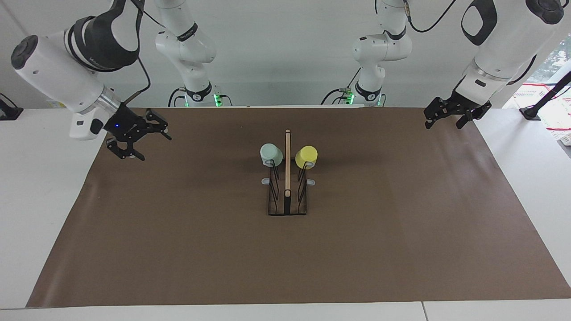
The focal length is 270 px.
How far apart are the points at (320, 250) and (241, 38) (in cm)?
130.7
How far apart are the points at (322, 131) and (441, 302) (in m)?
0.720
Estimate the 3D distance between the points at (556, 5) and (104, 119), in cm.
89.4
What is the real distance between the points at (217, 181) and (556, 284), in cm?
113.4
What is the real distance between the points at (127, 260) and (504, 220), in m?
1.256
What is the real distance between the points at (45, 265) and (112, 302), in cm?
25.4
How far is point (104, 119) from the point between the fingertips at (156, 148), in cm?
18.6
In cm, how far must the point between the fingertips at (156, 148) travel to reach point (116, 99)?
18.6
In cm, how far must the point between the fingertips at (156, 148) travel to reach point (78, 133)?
20.7
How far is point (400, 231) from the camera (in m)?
0.915
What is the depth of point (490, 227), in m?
0.936
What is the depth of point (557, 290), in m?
0.824
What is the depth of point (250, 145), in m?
1.121
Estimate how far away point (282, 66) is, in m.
1.789
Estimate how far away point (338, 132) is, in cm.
117.2
